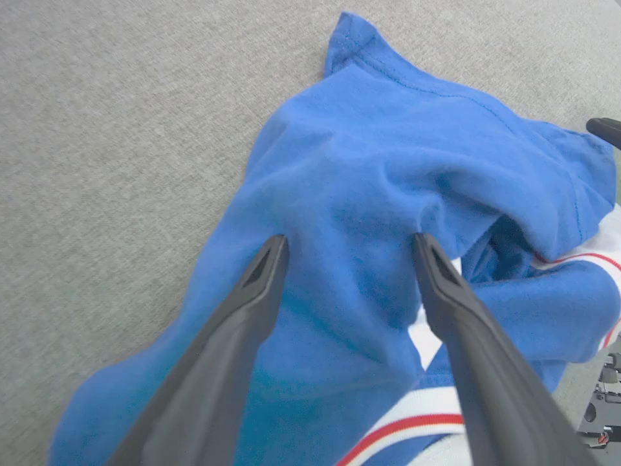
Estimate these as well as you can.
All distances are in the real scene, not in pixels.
* **Euclidean point 514,332–point 374,369:** 8 centimetres.
* **nearer of point 434,106 and point 611,35:** Point 434,106.
* **depth at point 17,375:** 11 centimetres.
* **point 42,206 camera depth:** 13 centimetres.
* **depth to point 374,369:** 11 centimetres.
* **point 514,332 camera distance:** 14 centimetres.
* **point 76,310 distance from viewpoint:** 12 centimetres.
